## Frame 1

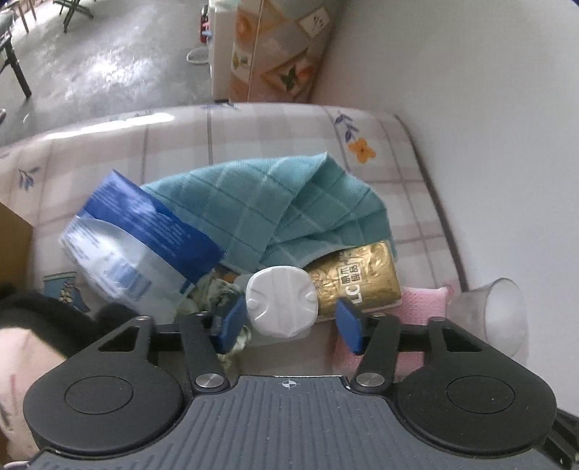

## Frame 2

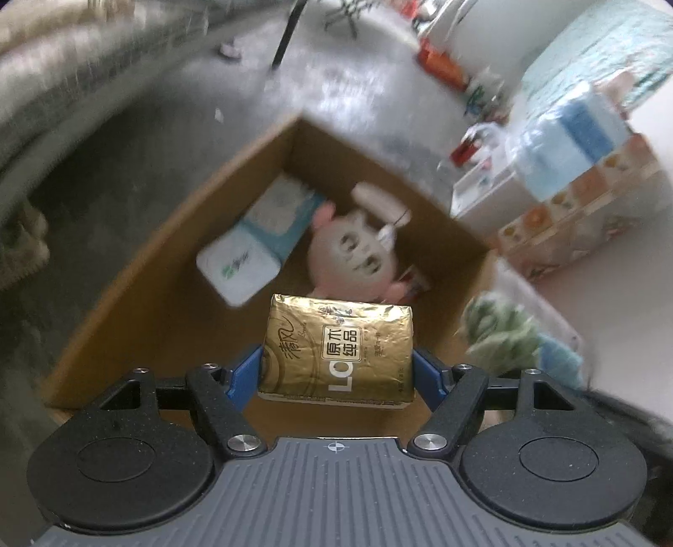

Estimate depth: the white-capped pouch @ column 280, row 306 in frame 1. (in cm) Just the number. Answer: 16.5
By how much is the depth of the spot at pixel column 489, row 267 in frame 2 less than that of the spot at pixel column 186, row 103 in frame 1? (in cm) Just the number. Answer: 46.6
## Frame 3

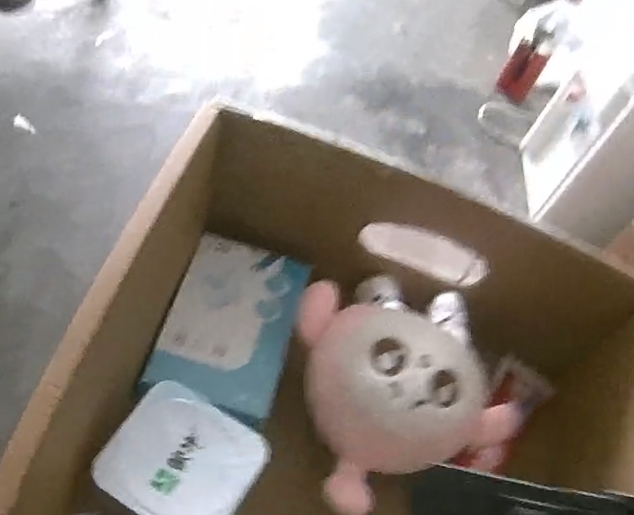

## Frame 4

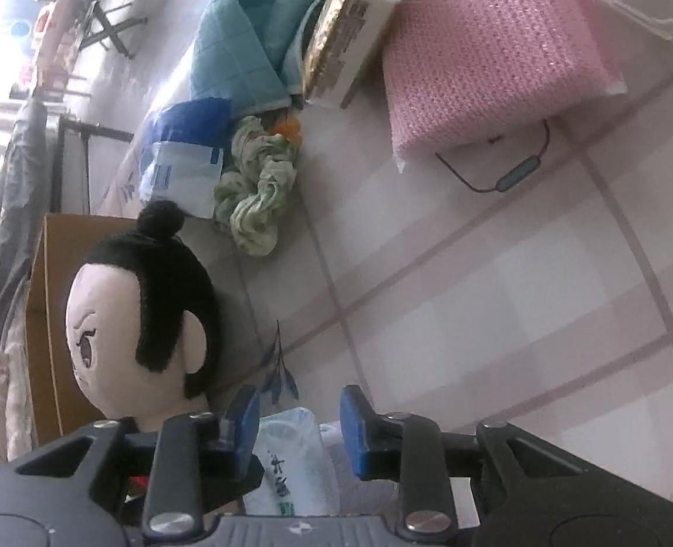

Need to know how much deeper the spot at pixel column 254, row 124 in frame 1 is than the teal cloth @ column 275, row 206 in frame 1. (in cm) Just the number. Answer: 7.6
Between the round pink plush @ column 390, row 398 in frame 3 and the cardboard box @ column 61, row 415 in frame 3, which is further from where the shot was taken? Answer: round pink plush
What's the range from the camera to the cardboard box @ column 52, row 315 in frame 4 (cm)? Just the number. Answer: 32.8
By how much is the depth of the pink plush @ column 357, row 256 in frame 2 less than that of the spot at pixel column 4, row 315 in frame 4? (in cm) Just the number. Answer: 50.1
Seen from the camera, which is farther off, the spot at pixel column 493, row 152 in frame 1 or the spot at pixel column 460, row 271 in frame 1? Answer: spot at pixel column 460, row 271 in frame 1
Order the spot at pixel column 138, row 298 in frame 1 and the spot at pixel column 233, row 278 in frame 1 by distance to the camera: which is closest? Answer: spot at pixel column 138, row 298 in frame 1
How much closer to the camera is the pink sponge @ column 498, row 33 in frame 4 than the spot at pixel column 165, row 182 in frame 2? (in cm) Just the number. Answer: 60.7
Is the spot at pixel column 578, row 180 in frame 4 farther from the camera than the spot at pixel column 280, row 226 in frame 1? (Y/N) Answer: N
